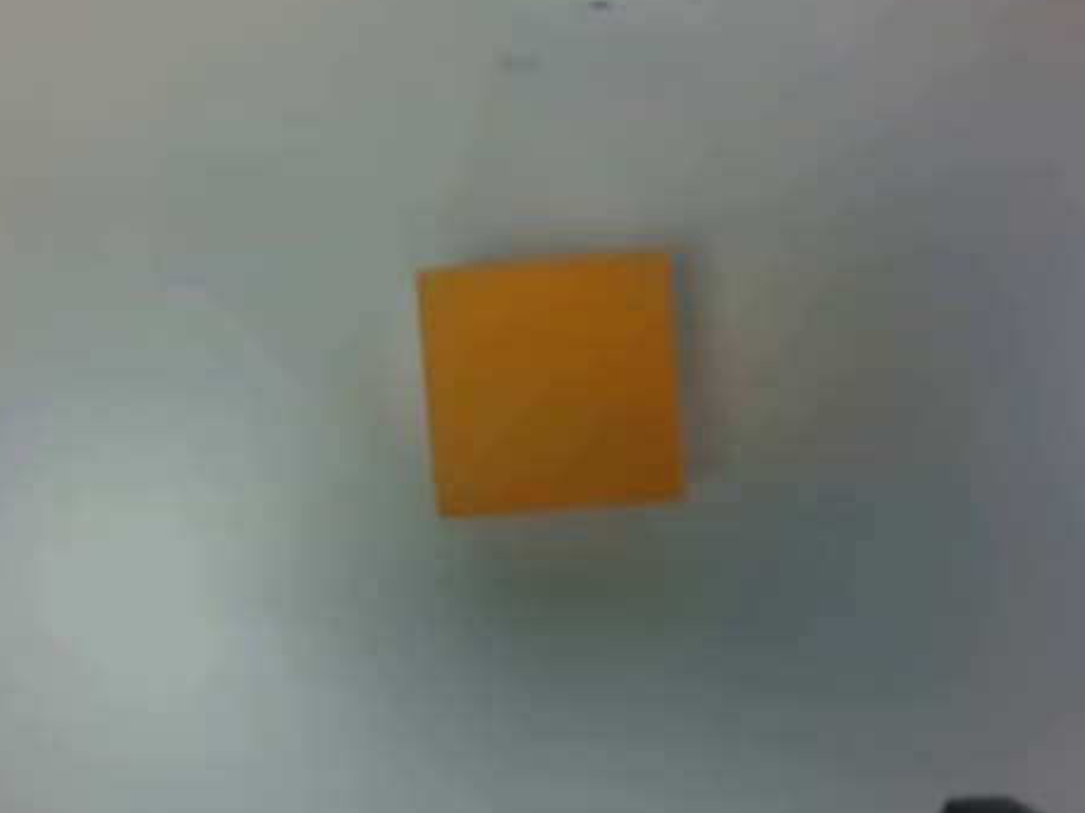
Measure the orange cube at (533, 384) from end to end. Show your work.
Actual size ≈ 4.2 cm
Endpoints: (423, 393), (681, 373)
Apparent size = sqrt((681 - 423)^2 + (393 - 373)^2) = 259 px
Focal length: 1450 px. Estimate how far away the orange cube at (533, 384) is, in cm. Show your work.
Distance = focal length * actual size / apparent size = 1450 * 4.2 / 259 = 23.5 cm
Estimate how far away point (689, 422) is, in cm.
27.7
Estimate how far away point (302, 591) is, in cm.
28.3
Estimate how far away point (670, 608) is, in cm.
27.8
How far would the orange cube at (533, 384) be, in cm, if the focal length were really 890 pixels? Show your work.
Distance = focal length * actual size / apparent size = 890 * 4.2 / 259 = 14.4 cm
